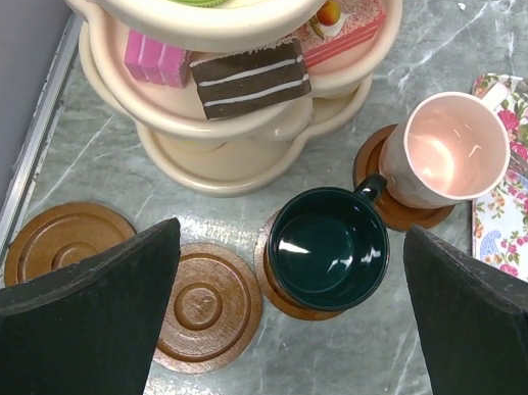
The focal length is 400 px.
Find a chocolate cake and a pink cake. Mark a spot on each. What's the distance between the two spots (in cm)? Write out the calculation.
Chocolate cake: at (249, 79), depth ~ 23.0 cm
Pink cake: at (155, 57), depth ~ 23.4 cm
Gap across the image ~ 5.8 cm
Depth gap = 23.4 - 23.0 = 0.4 cm
Distance = sqrt(gap across the image**2 + depth gap**2) = sqrt(5.8**2 + 0.4**2) = 5.8 cm
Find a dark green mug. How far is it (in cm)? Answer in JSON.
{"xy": [327, 248], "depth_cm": 36.5}
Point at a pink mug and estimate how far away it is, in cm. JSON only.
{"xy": [451, 146], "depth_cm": 38.3}
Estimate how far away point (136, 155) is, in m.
0.375
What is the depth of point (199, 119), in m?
0.252
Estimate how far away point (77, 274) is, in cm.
9.3
